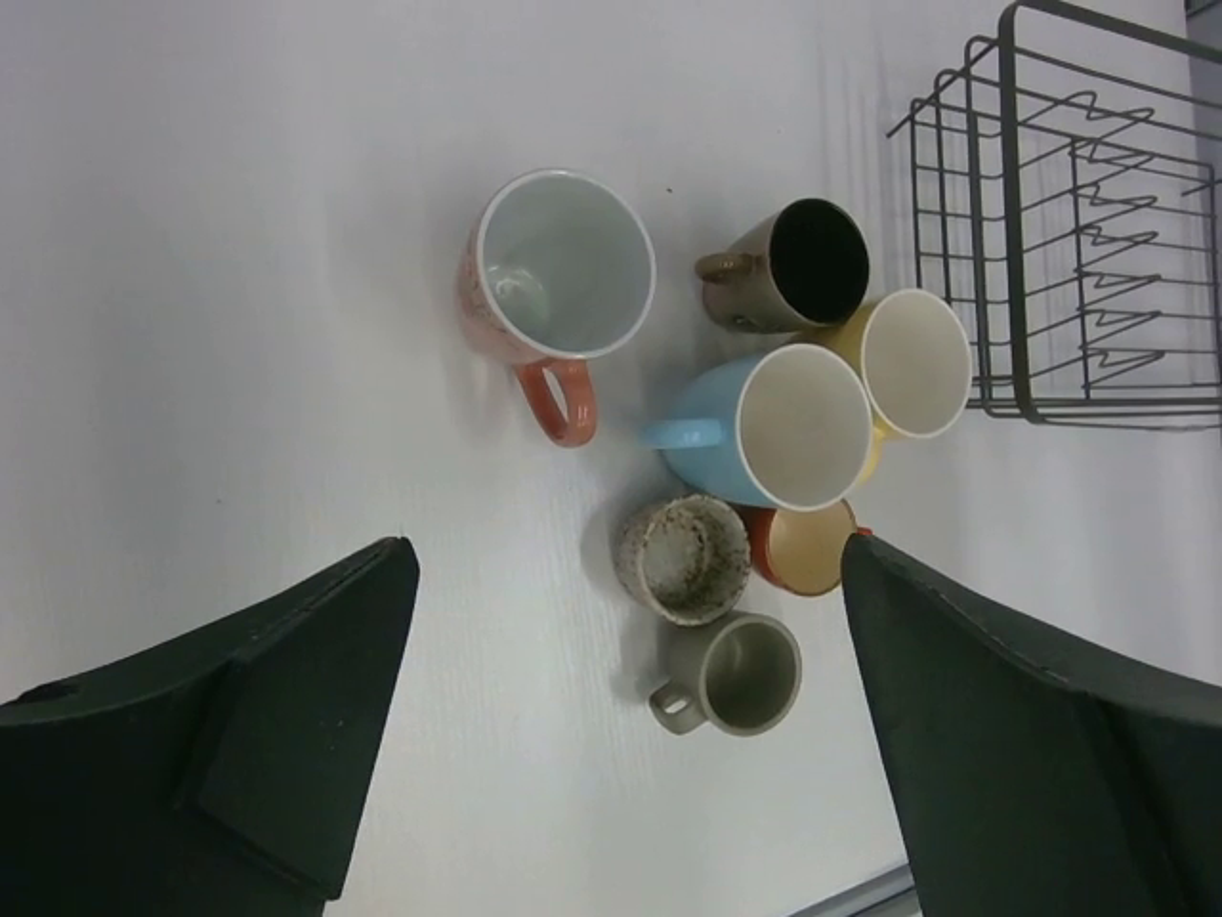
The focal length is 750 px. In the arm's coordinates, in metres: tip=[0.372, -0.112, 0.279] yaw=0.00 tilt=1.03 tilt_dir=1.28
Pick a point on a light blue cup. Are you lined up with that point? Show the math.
Light blue cup: pixel (774, 428)
Where the gripper would land if it went straight down: (415, 540)
Offset right in the image ~ 0.193 m
Offset up in the image ~ 0.061 m
Image right, in the arm's axes = (cos(yaw), sin(yaw)) = (cos(0.00), sin(0.00)) = (1.000, 0.000)
Image up, in the arm's axes = (-sin(yaw), cos(yaw)) = (0.000, 1.000)
Move = offset right * image right + offset up * image up = 0.193 * (1.000, 0.000) + 0.061 * (0.000, 1.000) = (0.193, 0.061) m
Goal = tip + move = (0.372, -0.112) + (0.193, 0.061) = (0.565, -0.051) m
Distance to move = sqrt(0.193**2 + 0.061**2) = 0.202 m
Lined up (within 0.02 m)? 0.202 >= 0.02, so no
